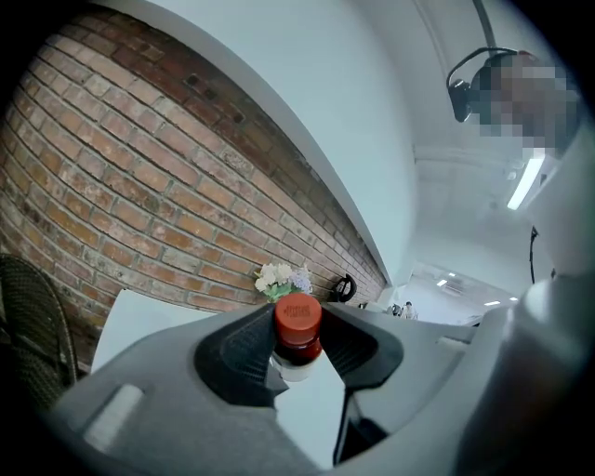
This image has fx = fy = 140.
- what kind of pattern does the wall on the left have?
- rows of bricks
- What's the distance from my viewpoint to the red cap at pixel <297, 319>?
- Close to 0.081 m.
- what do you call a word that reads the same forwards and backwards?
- it's called a palindrome.
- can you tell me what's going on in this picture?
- a gripper with dark fingers is holding a small bottle with a reddish cap over a white surface, with a wall, some flowers and a person with a blurred-out face around it.
